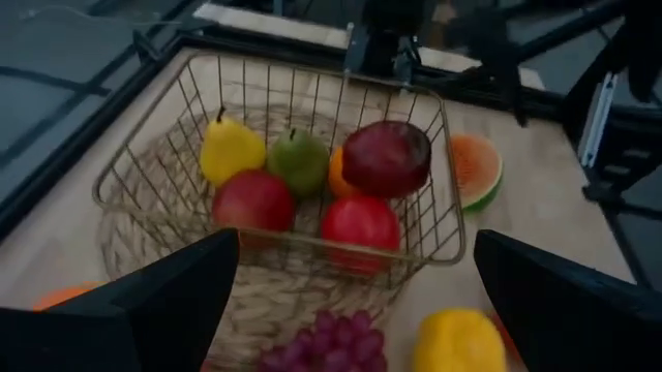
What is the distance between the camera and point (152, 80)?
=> 53.7 cm
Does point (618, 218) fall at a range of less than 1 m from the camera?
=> yes
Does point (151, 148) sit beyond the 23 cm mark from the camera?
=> yes
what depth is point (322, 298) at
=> 33.9 cm
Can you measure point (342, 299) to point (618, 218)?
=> 44.0 cm
